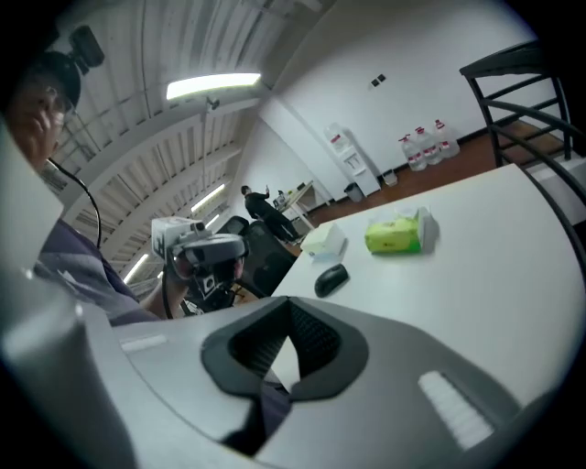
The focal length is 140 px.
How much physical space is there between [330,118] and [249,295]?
3.994m

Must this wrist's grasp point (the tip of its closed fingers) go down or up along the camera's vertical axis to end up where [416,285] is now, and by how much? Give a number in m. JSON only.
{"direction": "down", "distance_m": 0.050}

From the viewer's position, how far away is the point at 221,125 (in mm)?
2696

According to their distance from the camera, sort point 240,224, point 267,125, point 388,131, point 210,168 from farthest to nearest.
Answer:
point 210,168 > point 267,125 > point 388,131 > point 240,224

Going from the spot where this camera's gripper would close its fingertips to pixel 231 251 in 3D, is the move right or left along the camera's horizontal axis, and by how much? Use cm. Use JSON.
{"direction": "left", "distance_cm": 7.5}

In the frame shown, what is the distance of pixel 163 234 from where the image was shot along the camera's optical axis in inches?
6.64

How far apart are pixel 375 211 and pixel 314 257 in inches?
11.60

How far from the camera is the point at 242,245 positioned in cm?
18.1

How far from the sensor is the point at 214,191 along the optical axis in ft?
15.662

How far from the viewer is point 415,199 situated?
344mm

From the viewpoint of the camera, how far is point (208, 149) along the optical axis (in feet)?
10.324

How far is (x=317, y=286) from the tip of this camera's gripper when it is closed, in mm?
293

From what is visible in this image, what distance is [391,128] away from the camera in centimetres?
152.6

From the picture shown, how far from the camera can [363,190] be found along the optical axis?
7.265 ft

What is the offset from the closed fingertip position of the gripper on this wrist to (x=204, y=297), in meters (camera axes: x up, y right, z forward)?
(-0.063, -0.147, 0.100)

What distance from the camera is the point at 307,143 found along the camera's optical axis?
2462mm

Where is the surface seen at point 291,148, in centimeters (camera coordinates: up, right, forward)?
(189.2, -1.5, 290.6)

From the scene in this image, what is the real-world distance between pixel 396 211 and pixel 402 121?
7.504ft

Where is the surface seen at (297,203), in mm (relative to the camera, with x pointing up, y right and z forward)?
(759, 132, 3766)

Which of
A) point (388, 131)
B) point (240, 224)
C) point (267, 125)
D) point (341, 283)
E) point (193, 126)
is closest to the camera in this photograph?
point (341, 283)

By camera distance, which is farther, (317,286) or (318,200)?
(318,200)

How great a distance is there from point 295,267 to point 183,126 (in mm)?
2479

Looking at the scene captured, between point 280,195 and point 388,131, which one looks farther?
point 280,195

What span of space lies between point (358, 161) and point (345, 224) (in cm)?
196.1

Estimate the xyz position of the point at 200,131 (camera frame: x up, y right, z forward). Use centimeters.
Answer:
(223.6, -206.1, 236.0)

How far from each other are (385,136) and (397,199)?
1.043m

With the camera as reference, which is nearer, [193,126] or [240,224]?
[240,224]
